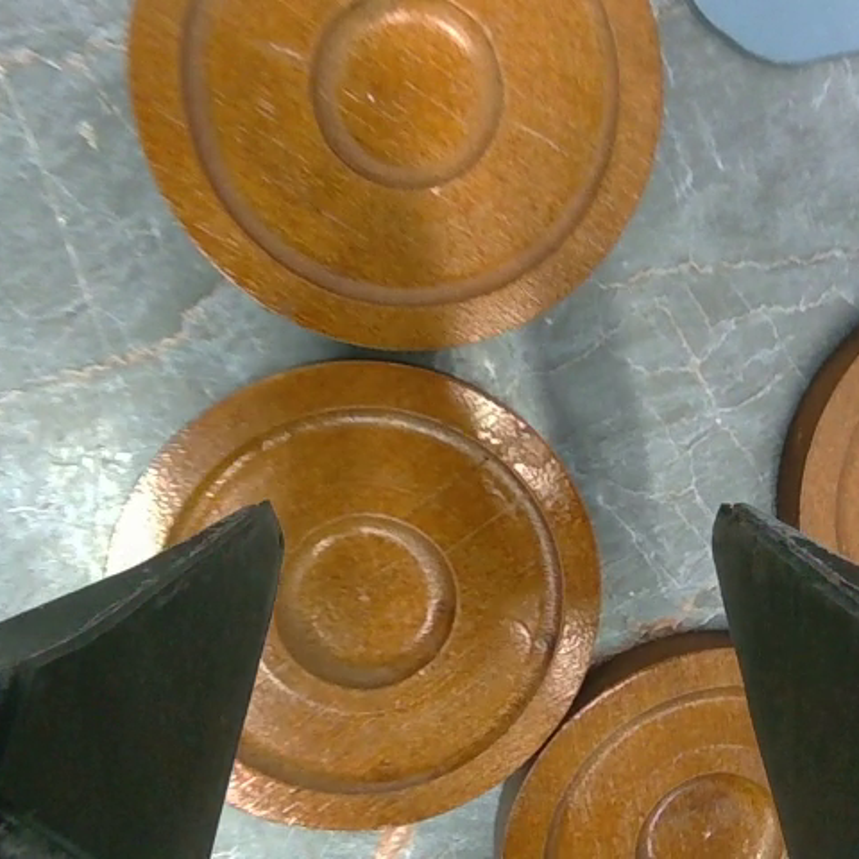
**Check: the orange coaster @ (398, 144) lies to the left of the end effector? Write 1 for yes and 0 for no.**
1

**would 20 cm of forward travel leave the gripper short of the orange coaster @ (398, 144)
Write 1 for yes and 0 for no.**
0

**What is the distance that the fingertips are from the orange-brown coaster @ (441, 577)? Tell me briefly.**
I'd put it at 4 cm.

